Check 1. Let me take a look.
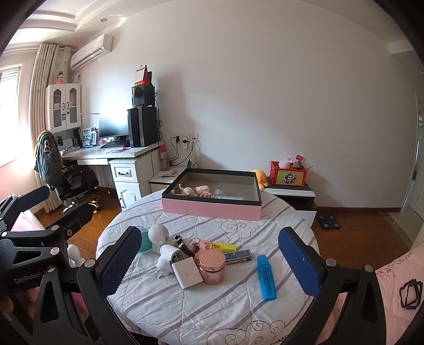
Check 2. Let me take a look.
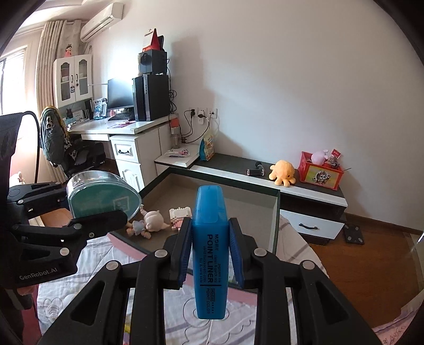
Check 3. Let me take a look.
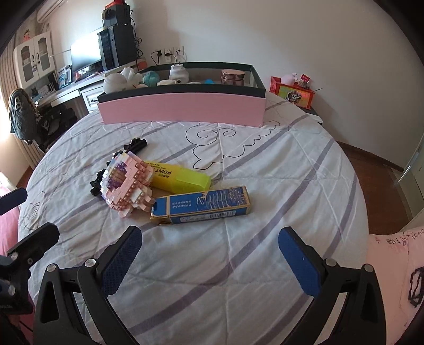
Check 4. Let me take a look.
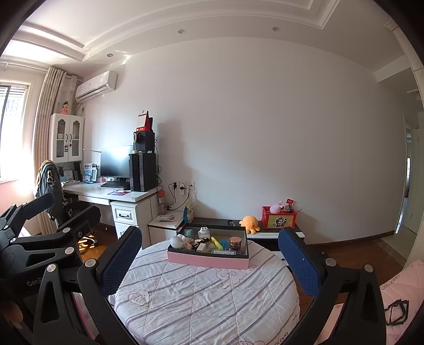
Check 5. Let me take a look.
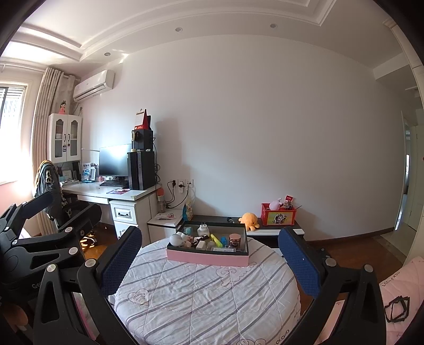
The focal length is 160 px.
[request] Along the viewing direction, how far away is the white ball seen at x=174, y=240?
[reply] approximately 21.0 inches
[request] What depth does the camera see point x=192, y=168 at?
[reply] approximately 68.2 inches
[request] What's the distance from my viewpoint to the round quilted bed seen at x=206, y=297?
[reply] approximately 14.4 inches
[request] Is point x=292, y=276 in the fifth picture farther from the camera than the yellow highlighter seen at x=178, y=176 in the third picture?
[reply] yes
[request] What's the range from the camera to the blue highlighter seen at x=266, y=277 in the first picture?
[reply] approximately 9.6 inches
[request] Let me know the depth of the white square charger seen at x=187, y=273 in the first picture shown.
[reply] approximately 9.8 inches
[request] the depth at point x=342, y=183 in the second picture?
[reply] approximately 43.8 inches
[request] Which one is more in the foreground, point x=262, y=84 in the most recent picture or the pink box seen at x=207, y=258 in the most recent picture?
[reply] the pink box seen at x=207, y=258 in the most recent picture
